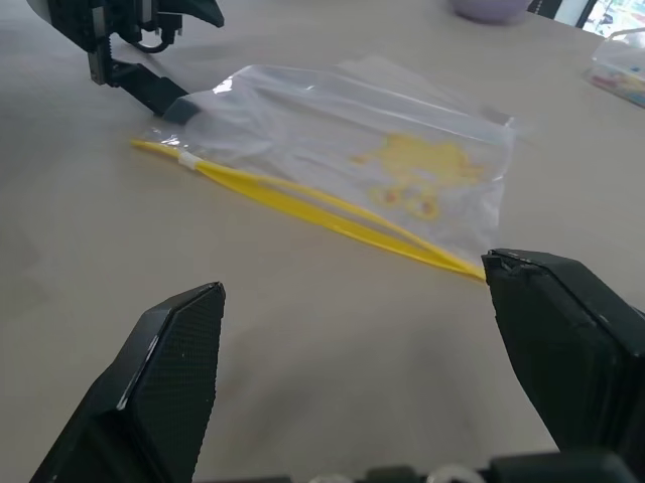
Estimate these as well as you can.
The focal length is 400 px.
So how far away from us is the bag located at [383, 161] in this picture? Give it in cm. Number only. 23.8
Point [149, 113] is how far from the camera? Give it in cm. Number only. 25.0
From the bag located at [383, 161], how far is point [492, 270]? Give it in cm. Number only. 15.2
